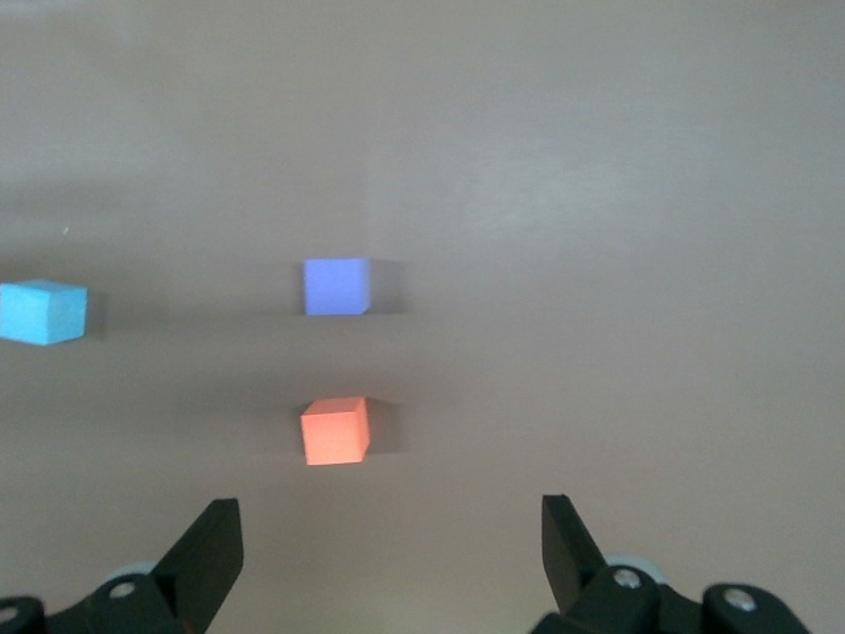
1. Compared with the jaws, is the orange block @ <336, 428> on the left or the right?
Left for the orange block @ <336, 428>.
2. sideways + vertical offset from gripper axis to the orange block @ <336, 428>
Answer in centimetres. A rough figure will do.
Move 9cm left and 11cm down.
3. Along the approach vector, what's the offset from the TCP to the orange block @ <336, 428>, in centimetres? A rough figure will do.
40cm in the pointing direction.
